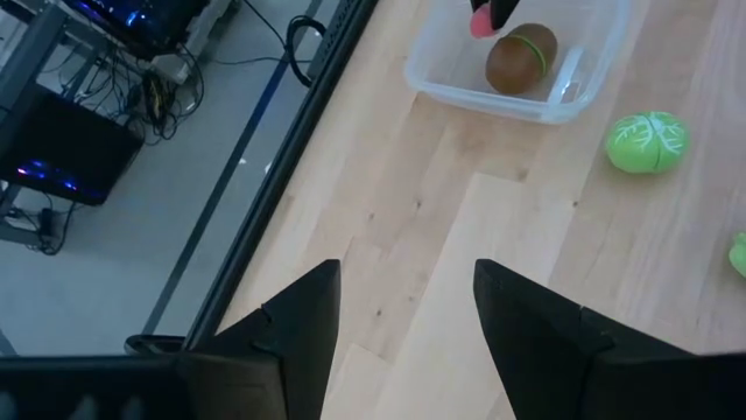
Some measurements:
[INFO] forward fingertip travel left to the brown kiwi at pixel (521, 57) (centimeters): 25.5
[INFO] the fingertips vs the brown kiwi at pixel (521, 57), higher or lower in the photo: lower
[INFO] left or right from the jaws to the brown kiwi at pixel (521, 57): right
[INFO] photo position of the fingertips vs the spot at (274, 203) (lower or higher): lower
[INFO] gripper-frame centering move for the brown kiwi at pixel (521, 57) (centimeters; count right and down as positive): [11.5, -7.1]
